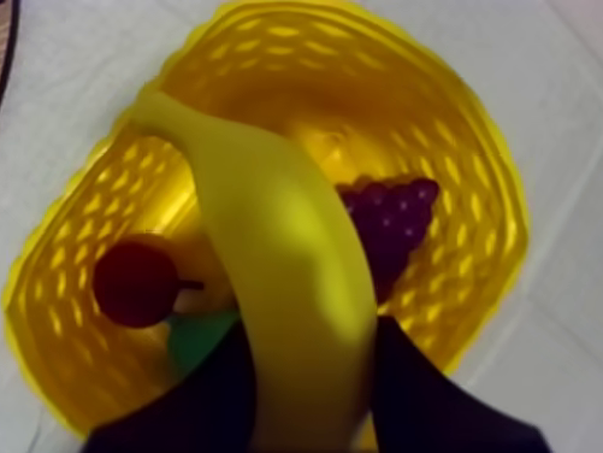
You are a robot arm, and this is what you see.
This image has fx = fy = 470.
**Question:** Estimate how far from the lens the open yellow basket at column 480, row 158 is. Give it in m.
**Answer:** 0.210 m

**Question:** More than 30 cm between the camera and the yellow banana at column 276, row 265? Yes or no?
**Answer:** no

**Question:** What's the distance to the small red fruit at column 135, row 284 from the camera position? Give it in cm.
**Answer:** 20.1 cm

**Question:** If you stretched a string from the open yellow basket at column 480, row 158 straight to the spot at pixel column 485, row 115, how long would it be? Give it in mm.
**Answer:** 30 mm

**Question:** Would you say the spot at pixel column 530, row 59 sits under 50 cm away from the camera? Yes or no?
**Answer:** yes

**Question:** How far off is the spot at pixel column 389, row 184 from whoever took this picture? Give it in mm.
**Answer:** 257 mm

